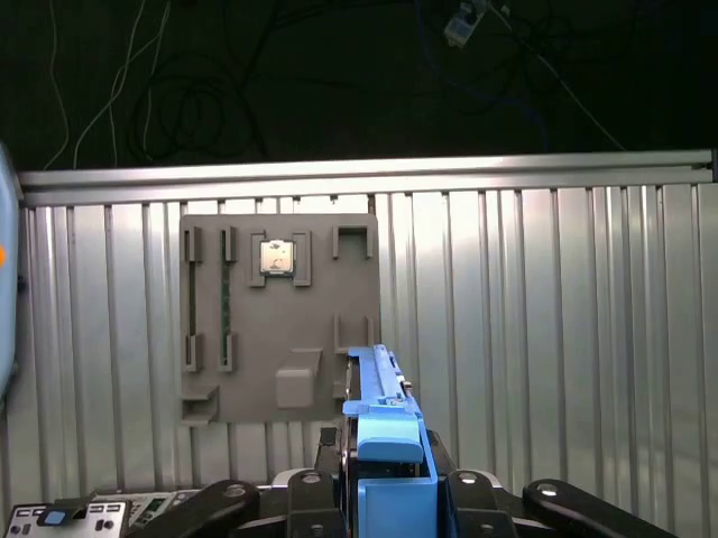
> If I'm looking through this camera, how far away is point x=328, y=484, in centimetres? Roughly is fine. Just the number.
10
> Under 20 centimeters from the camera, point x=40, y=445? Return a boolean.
false
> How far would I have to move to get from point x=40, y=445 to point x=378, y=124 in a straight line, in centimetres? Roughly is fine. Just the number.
110
